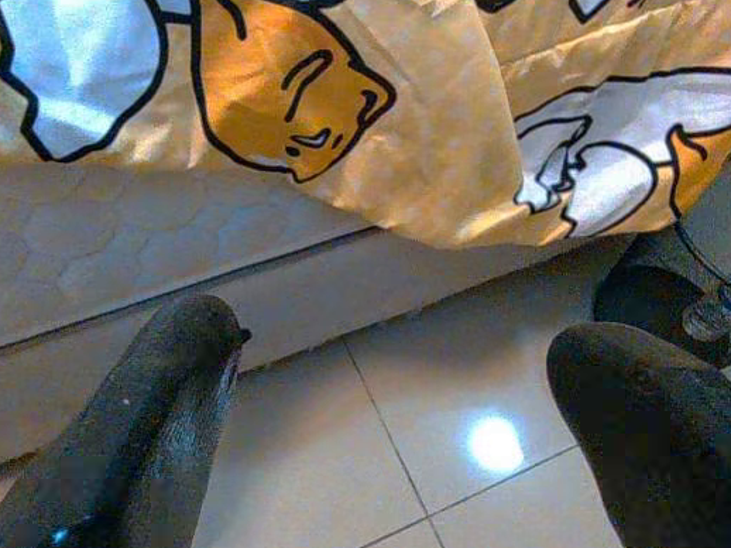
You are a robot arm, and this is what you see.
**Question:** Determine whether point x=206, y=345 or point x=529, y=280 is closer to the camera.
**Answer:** point x=206, y=345

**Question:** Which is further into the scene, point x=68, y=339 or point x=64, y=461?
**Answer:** point x=68, y=339

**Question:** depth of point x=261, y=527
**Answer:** 0.698 m

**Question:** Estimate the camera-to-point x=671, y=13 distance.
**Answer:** 0.478 m

